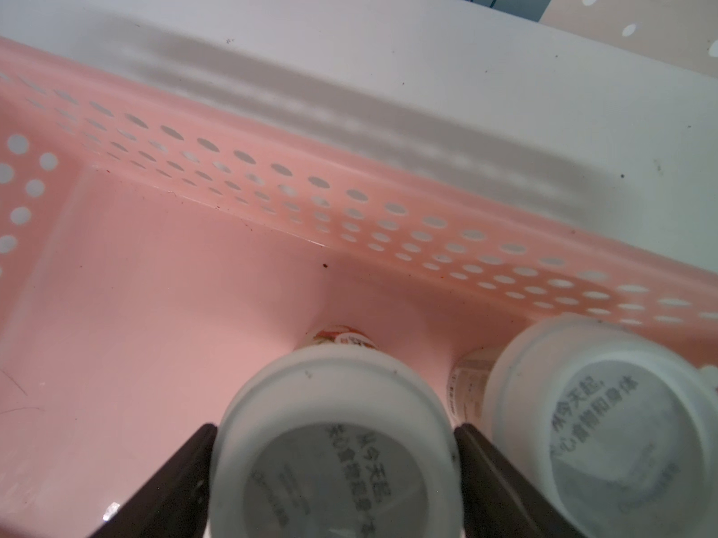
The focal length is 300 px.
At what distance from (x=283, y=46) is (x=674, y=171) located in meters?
0.266

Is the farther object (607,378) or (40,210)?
(40,210)

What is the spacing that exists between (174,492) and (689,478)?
146 millimetres

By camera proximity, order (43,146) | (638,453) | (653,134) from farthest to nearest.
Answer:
(653,134), (43,146), (638,453)

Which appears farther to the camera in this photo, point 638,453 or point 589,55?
point 589,55

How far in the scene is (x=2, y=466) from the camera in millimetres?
138

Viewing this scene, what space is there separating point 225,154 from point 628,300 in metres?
0.167

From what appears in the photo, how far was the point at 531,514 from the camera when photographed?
62 millimetres

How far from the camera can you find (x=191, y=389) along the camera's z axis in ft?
0.506

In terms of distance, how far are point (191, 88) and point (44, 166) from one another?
9.1cm

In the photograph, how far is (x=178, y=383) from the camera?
0.154 m

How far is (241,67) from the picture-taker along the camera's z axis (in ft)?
0.629

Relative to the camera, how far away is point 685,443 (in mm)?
102

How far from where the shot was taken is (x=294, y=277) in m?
0.170

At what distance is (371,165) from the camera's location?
0.102 metres

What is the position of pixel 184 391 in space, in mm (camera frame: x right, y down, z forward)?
(-93, 61, 154)

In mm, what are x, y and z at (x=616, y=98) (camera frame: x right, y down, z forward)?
(171, -106, 217)

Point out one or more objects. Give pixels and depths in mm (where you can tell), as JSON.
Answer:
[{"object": "basket", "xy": [229, 154], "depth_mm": 114}, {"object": "clasped yogurt", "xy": [336, 447]}]
